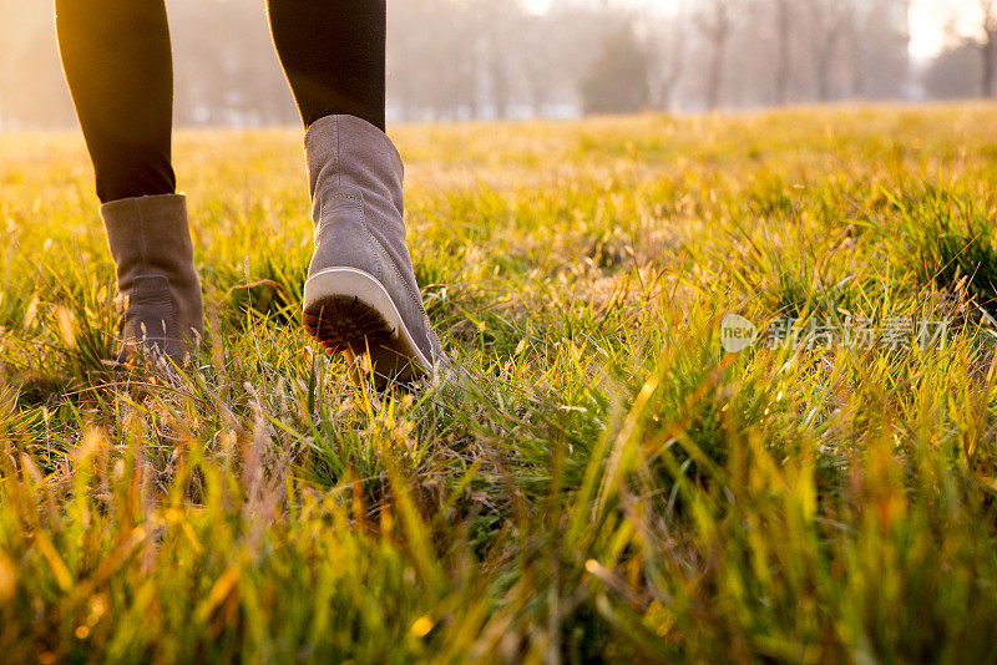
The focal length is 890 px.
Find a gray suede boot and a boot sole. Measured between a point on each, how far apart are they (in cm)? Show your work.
Gray suede boot: at (364, 253), depth ≈ 85.7 cm
Boot sole: at (362, 324), depth ≈ 82.0 cm
Difference across the image ≈ 6.9 cm
Depth difference = 85.7 - 82.0 = 3.7 cm
Distance = sqrt(difference across the image^2 + depth difference^2) = sqrt(6.9^2 + 3.7^2) = 7.8 cm
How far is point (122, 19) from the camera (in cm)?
96.6
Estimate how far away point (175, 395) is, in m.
0.862
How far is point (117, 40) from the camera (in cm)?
97.0
